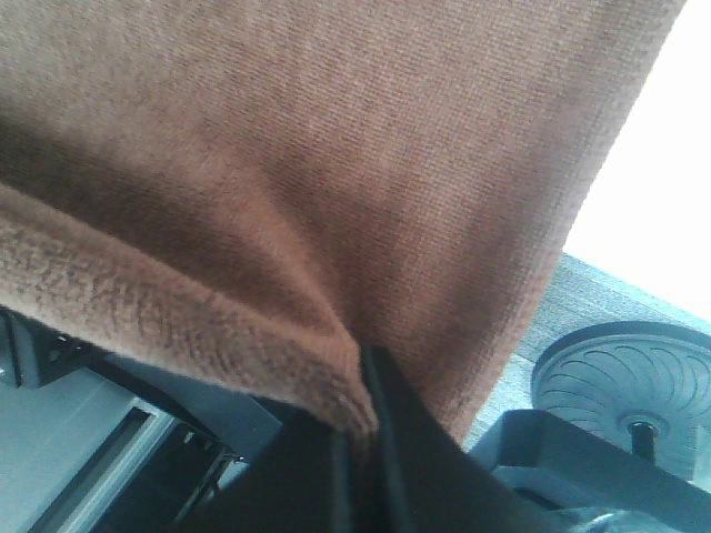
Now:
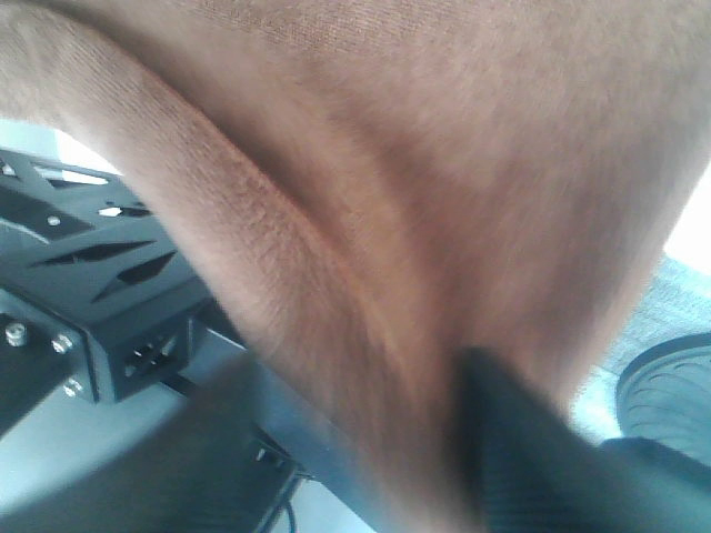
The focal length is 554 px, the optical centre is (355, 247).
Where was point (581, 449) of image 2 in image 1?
on the gripper
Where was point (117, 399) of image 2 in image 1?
[40, 382]
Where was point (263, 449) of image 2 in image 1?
[191, 432]
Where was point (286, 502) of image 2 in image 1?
[213, 483]
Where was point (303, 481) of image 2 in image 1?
[231, 463]
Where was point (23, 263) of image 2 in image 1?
out of view
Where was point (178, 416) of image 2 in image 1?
on the gripper
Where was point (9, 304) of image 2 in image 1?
out of view
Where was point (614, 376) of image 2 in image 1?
[530, 363]
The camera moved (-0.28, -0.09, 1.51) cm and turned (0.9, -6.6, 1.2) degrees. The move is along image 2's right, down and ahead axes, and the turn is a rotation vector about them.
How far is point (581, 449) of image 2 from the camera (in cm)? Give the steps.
In image 1: it moves with the camera, so can't triangulate
Depth ≈ 8.0 cm
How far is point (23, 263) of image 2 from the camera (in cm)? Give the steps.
In image 1: out of view, so can't triangulate
Depth ≈ 30.0 cm
